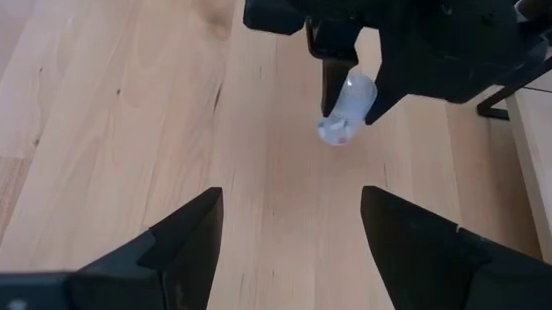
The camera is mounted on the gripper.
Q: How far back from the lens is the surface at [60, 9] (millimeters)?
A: approx. 308 mm
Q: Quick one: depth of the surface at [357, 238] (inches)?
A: approx. 11.1 in
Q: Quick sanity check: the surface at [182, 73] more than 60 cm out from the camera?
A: no
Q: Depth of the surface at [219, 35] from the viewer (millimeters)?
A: approx. 329 mm
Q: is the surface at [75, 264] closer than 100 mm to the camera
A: no
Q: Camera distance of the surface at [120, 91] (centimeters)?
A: approx. 29.0 cm
